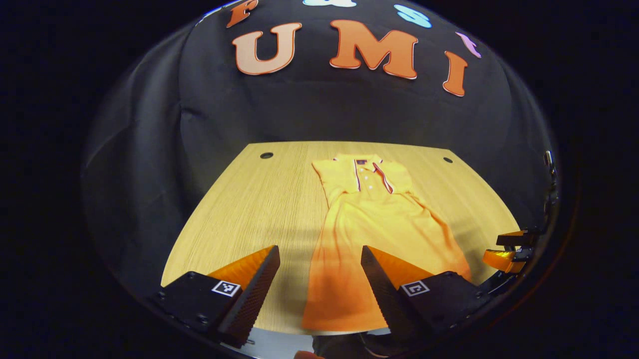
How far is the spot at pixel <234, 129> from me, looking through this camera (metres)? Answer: 0.656
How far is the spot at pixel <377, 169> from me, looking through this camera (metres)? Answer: 0.509
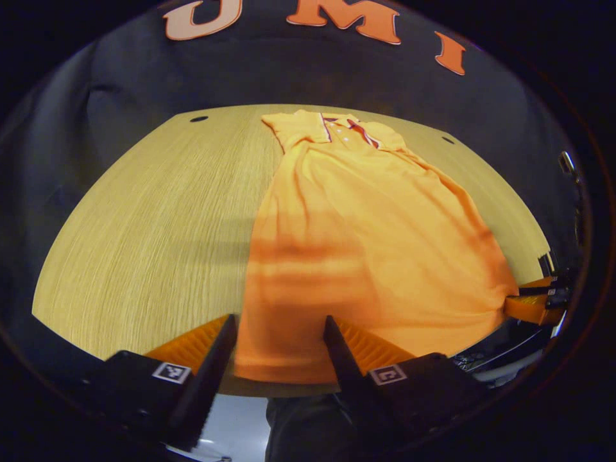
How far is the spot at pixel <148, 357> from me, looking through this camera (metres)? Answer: 0.060
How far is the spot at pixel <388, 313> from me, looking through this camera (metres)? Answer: 0.154
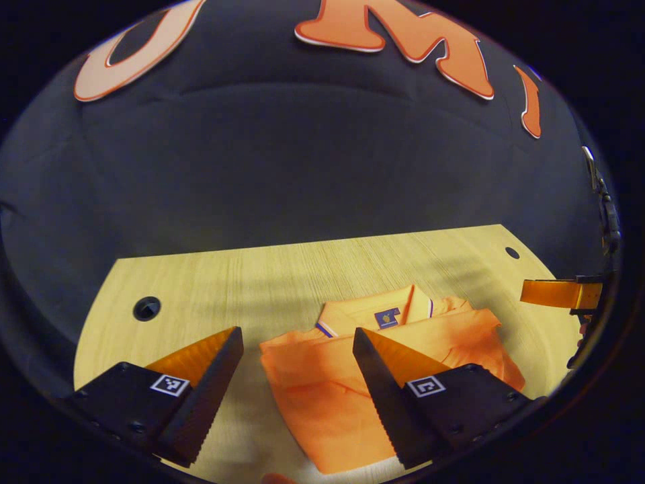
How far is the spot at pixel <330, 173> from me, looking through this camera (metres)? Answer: 0.307
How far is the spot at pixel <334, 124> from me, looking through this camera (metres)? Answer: 0.251
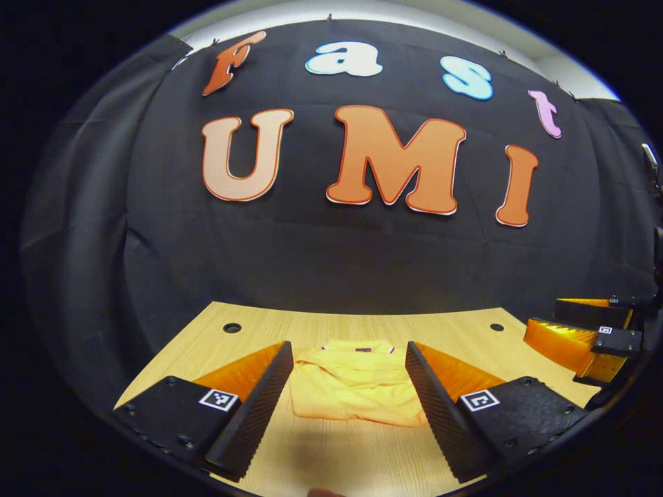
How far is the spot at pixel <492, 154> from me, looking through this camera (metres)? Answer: 0.490
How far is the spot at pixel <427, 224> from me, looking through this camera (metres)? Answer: 0.584
